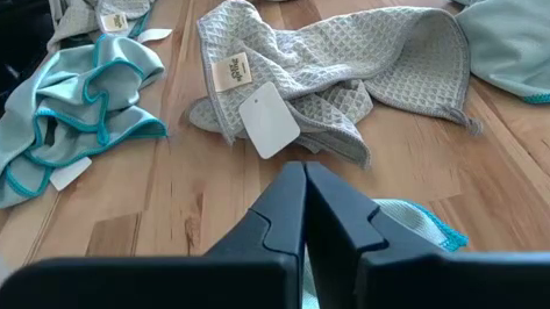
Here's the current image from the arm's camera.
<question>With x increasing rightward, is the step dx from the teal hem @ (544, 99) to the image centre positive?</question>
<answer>No.</answer>
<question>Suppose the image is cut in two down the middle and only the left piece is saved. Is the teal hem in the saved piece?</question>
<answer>No.</answer>
